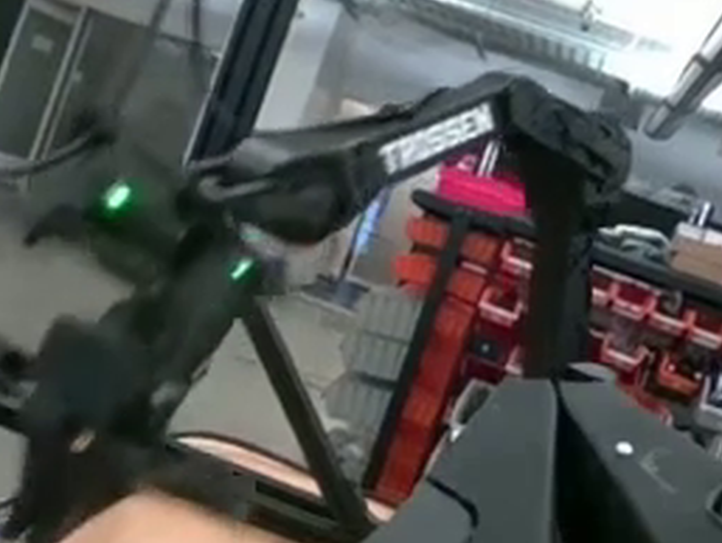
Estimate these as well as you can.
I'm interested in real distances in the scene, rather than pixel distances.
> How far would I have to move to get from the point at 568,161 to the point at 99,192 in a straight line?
It comes to 34.8cm.
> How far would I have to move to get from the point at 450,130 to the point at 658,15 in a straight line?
It comes to 397.0cm.
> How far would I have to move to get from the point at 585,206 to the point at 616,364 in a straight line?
It comes to 151.0cm.
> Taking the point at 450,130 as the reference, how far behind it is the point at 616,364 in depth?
My estimate is 148.7cm.
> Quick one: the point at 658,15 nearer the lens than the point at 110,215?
No
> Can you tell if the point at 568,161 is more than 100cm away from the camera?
No
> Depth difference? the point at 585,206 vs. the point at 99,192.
Close to 20.6cm.
